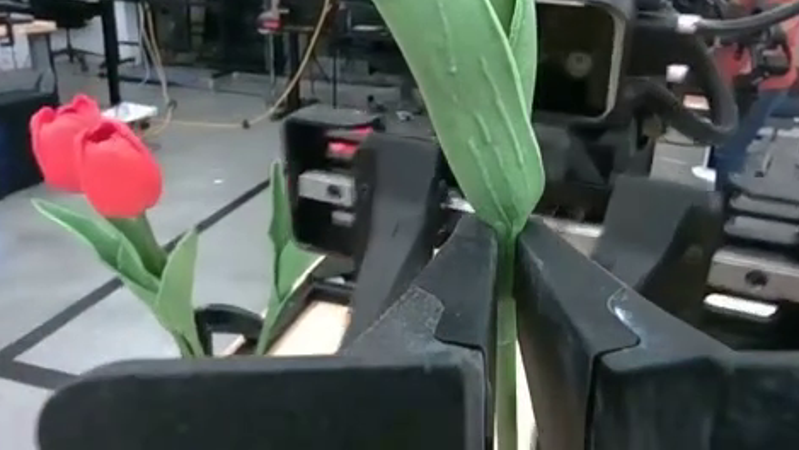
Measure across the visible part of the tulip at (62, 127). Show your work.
Physical span ≈ 4.3 cm
Opposite edges: (48, 182), (71, 98)
Span in pixels = √((71 − 48)² + (182 − 98)²) = 87 px
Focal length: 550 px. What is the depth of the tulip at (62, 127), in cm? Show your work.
Depth = focal length × physical span ÷ span in pixels = 550 × 4.3 ÷ 87 = 27.2 cm
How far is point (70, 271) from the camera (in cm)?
225.5
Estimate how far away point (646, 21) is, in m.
0.174
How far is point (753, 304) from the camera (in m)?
0.163
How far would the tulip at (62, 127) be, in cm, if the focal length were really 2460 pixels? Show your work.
Depth = focal length × physical span ÷ span in pixels = 2460 × 4.3 ÷ 87 = 121.6 cm
